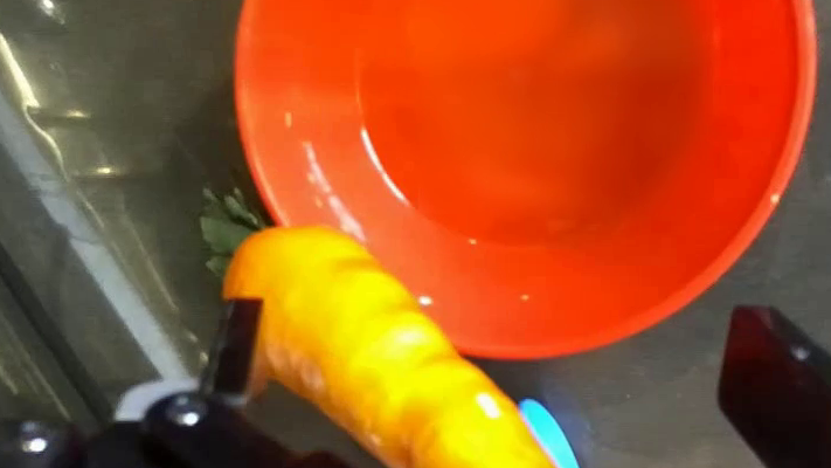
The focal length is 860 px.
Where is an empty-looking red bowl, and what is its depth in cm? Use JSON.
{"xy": [530, 47], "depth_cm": 24.6}
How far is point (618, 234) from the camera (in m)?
0.241
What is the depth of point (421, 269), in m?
0.252
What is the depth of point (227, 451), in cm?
10.9
